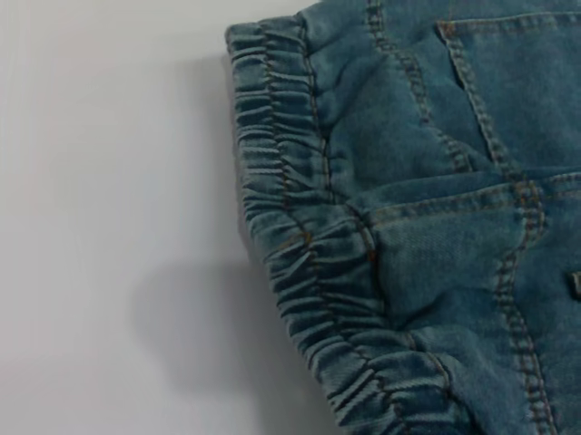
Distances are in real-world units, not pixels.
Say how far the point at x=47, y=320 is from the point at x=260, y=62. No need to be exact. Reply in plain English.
~16 cm

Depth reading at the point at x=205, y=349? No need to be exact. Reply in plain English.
Close to 23 cm.

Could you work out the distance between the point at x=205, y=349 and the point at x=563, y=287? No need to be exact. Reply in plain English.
Looks like 16 cm.

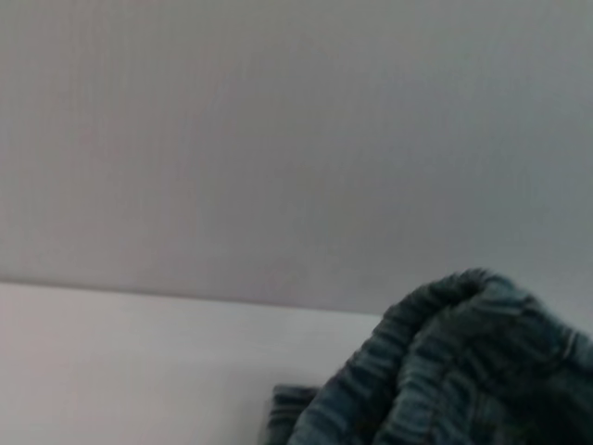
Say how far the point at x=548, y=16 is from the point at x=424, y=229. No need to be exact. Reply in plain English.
~13 cm

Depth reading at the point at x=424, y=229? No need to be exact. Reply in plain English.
Close to 33 cm.

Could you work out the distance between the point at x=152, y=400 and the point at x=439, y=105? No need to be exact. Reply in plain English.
Looks like 21 cm.

